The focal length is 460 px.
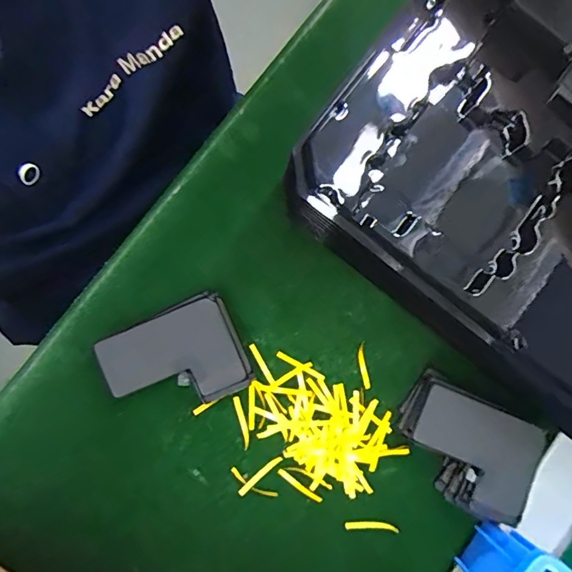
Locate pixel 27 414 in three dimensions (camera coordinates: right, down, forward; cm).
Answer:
(-16.1, 8.0, 28.8)

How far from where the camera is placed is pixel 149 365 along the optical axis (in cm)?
27.8

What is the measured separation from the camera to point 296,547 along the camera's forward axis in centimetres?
28.9

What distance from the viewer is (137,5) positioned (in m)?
0.226

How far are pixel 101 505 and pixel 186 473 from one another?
0.176ft

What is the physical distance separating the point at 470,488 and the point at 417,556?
0.191 feet

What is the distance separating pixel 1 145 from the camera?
0.228 metres

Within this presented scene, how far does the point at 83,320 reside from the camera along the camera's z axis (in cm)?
28.9

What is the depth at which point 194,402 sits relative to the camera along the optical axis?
11.57 inches

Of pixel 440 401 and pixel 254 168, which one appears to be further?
pixel 254 168

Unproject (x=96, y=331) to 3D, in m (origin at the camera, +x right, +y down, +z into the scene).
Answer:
(-0.118, 0.029, 0.288)

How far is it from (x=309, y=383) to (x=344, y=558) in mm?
111

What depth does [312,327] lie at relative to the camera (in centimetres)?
30.0

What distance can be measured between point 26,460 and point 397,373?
0.783 feet

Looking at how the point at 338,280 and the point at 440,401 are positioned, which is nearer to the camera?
the point at 440,401

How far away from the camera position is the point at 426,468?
0.980ft

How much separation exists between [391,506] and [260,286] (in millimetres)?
164

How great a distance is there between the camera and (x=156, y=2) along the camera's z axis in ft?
0.749

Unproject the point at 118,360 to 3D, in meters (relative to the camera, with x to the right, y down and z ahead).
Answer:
(-0.100, 0.044, 0.275)

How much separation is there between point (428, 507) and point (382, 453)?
0.045 metres
